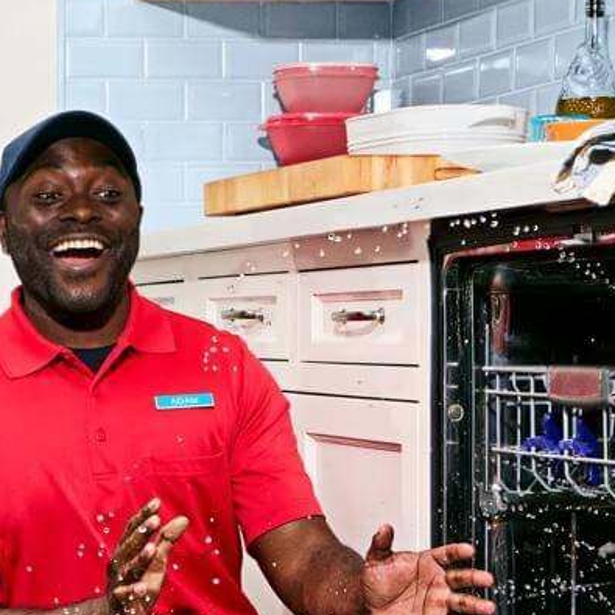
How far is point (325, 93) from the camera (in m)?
3.432
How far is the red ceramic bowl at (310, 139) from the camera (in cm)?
338.1
